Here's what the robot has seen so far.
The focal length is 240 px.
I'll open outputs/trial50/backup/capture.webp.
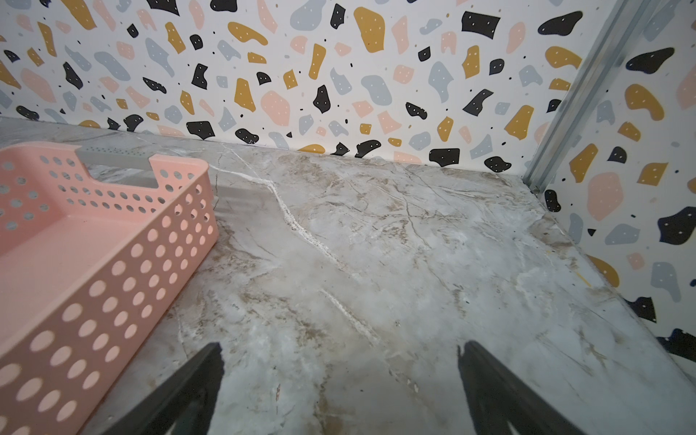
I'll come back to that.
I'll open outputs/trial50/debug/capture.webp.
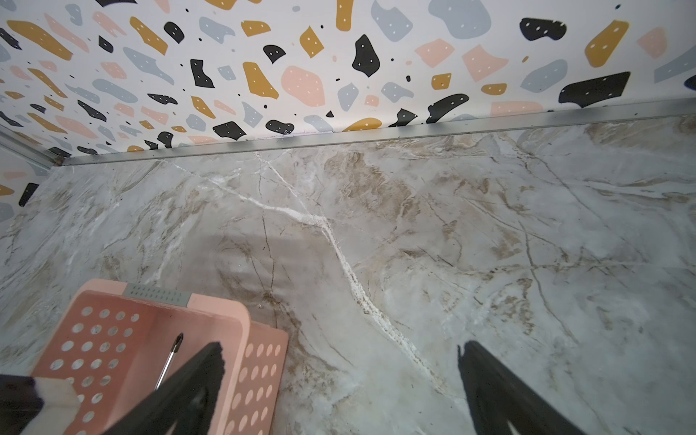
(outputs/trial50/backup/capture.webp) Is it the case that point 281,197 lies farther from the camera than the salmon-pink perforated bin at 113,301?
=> Yes
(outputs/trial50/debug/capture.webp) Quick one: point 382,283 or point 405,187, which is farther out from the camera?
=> Point 405,187
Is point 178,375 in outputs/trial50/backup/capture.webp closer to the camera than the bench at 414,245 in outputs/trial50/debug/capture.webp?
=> Yes
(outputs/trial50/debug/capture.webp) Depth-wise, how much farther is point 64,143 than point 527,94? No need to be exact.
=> 246 mm
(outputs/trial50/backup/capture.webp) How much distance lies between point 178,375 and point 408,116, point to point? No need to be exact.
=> 457 mm
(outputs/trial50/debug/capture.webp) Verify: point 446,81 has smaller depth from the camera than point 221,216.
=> Yes
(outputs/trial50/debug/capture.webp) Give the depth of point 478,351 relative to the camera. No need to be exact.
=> 83 mm
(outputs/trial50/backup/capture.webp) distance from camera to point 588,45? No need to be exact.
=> 355 mm
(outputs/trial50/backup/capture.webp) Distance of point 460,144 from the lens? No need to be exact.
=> 457 mm
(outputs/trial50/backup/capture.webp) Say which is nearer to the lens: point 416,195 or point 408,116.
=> Point 416,195
